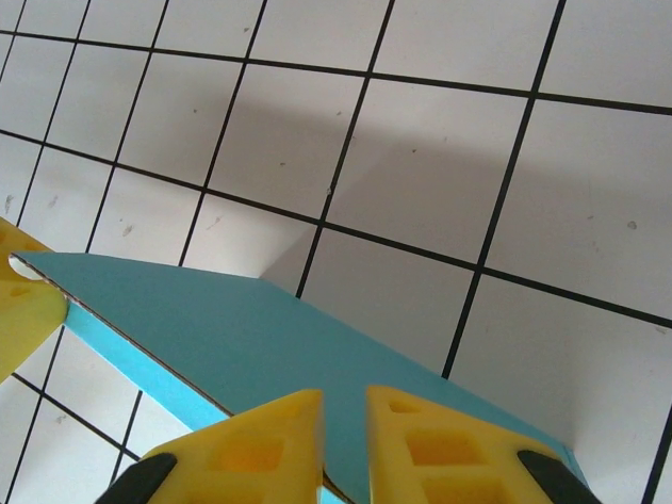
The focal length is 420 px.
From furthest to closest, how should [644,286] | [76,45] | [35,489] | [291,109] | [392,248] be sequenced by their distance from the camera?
1. [76,45]
2. [35,489]
3. [291,109]
4. [392,248]
5. [644,286]

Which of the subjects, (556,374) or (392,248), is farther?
(392,248)

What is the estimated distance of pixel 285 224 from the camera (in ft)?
0.915

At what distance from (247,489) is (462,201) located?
20.8cm

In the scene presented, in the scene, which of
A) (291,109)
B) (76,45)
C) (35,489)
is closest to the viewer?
(291,109)

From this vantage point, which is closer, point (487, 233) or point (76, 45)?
point (487, 233)

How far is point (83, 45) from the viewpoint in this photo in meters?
0.384

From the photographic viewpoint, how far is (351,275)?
0.257 metres

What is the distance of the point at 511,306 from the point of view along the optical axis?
0.726ft

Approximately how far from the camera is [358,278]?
0.255 metres

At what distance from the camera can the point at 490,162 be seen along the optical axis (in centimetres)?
23.5

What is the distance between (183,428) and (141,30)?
0.325m

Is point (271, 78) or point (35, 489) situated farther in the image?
point (35, 489)

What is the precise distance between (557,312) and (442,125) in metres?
0.122

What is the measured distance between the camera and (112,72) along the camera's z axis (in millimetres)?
364

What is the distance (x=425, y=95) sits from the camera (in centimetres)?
25.4

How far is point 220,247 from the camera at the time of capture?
29.6 cm

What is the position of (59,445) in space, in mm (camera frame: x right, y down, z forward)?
(-221, 155, 331)

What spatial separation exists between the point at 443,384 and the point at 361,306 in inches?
2.55

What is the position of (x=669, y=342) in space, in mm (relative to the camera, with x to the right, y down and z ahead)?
(155, 42, 194)

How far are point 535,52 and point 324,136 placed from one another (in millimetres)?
131

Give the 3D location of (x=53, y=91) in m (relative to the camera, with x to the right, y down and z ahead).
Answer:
(-0.266, -0.152, 0.392)

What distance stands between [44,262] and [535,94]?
243 millimetres
